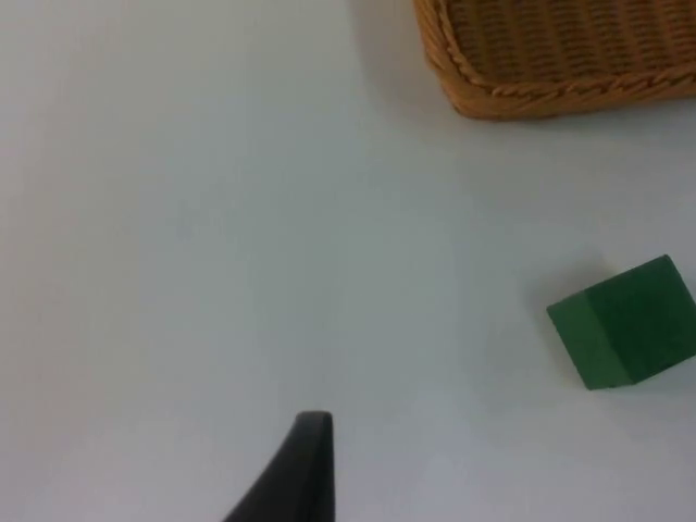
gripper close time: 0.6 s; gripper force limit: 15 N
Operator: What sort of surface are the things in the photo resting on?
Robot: They are resting on a plain, smooth, pale grey-white surface.
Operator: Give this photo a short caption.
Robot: Green cube and wicker basket on a pale surface
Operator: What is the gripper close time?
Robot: The gripper close time is 0.6 s.
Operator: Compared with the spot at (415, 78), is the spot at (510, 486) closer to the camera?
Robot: yes
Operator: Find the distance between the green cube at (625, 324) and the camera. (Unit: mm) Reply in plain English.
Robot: Looks like 315 mm.
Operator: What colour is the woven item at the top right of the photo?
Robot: Brown
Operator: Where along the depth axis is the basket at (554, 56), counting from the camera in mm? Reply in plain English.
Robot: It's roughly 392 mm from the lens.
